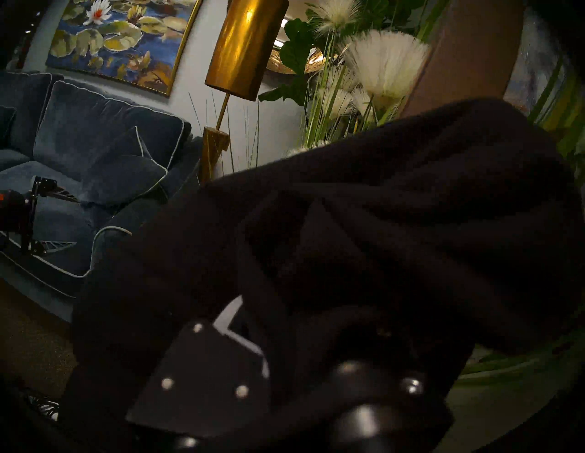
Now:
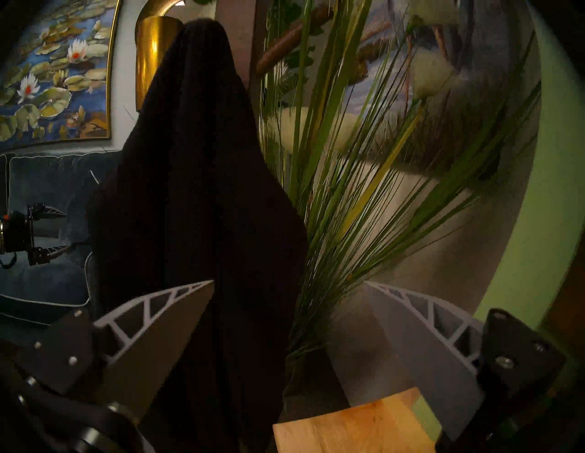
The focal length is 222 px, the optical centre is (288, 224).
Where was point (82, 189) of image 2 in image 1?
[120, 144]
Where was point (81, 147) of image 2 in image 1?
[135, 94]
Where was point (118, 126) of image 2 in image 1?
[180, 87]
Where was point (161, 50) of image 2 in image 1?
[256, 22]
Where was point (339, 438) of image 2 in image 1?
out of view
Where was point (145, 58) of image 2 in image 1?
[234, 25]
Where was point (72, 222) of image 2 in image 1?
[97, 177]
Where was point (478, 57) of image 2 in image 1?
out of view
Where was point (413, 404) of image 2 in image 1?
out of view
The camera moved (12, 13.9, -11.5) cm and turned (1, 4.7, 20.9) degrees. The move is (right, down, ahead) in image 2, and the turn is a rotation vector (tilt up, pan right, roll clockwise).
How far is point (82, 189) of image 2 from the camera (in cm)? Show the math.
Match in image 1: (120, 144)
Lens distortion: too large to triangulate
Estimated depth: about 98.7 cm
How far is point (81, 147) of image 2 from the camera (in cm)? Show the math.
Match in image 1: (135, 94)
Lens distortion: too large to triangulate
Estimated depth: about 126.9 cm
